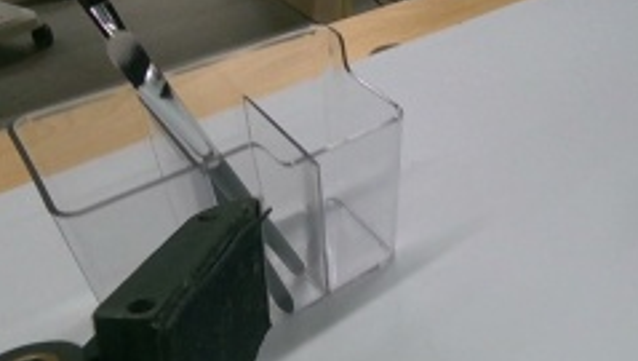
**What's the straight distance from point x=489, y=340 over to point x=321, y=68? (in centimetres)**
14.3 cm.

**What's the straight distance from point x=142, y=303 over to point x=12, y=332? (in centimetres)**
23.7 cm.

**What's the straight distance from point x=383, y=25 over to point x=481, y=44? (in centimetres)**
10.8 cm.

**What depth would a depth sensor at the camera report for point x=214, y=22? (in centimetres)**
187.7 cm.

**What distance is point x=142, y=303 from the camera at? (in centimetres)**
7.0 cm.

